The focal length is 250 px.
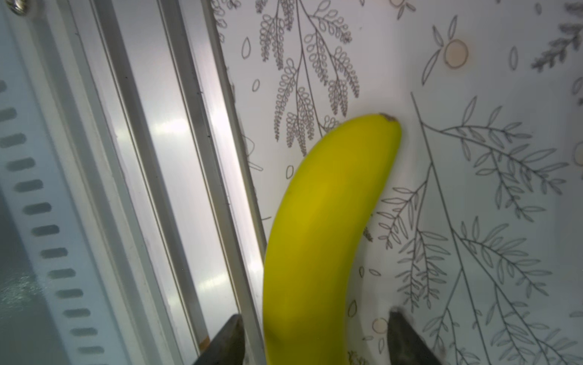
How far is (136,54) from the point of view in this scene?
0.374 feet

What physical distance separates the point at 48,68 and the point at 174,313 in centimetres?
12.2

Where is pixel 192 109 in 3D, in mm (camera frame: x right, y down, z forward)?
(-42, -29, 113)

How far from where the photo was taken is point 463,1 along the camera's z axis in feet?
0.272

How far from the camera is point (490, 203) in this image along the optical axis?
3.62 inches

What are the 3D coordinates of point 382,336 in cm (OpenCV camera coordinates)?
(2.9, 4.6, 7.8)

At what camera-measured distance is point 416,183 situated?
0.318 ft

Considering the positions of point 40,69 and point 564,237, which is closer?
point 564,237

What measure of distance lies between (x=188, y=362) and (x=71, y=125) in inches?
4.93

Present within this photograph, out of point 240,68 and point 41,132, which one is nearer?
point 240,68

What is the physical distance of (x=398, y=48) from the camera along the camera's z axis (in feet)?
0.296

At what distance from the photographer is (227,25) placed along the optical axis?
0.339ft

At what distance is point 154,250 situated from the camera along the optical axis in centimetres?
13.1

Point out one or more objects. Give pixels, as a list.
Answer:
- single yellow banana (322, 210)

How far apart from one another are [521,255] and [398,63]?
86 mm

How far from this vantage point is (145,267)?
134mm

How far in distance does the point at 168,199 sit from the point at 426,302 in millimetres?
125
